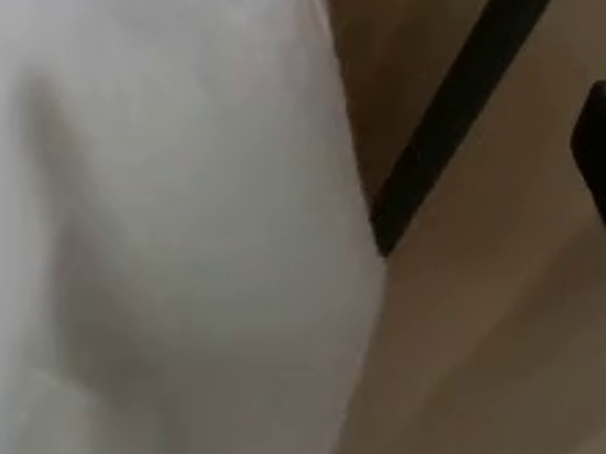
- Depth check: is point (474, 87) in front of point (493, 347) from the camera's point of view?
(a) No (b) Yes
- (b) Yes
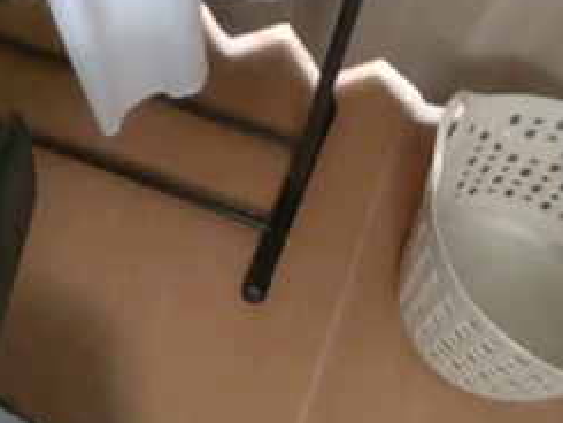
- Depth check: is point (511, 1) in front of point (283, 129) from the camera's point of view?
(a) No (b) Yes
- (b) Yes
